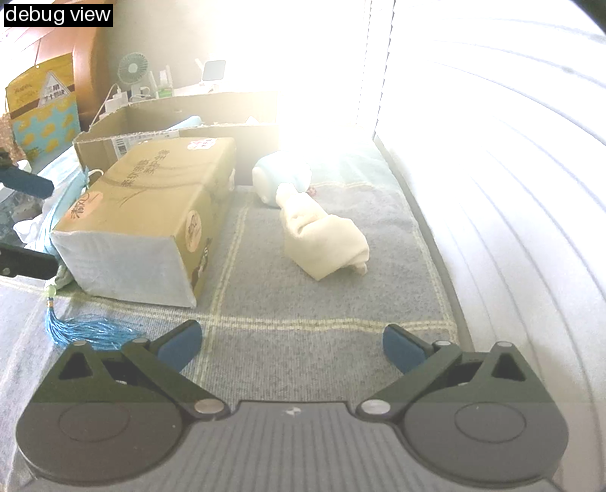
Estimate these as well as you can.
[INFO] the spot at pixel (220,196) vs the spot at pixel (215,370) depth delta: 6.3 centimetres.
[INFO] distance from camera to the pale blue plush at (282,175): 21.6 centimetres.
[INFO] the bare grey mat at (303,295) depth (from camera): 17.4 centimetres.
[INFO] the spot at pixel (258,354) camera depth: 14.6 centimetres.
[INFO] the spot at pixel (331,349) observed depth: 14.9 centimetres.
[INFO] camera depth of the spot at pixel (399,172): 32.8 centimetres.
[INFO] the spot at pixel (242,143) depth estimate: 23.0 centimetres.
